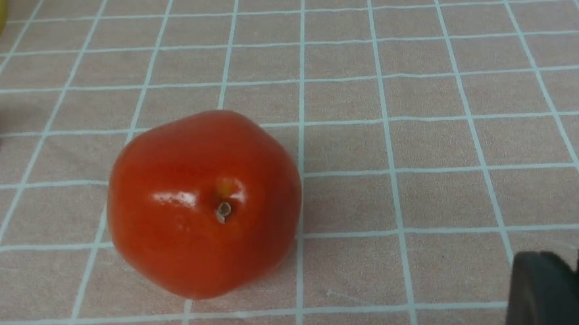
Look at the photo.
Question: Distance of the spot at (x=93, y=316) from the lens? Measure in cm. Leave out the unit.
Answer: 25.4

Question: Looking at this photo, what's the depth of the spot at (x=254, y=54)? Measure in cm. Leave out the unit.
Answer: 37.2

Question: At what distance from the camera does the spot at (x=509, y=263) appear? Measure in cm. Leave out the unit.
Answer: 25.1

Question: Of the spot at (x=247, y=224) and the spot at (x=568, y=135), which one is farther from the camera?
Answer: spot at (x=568, y=135)

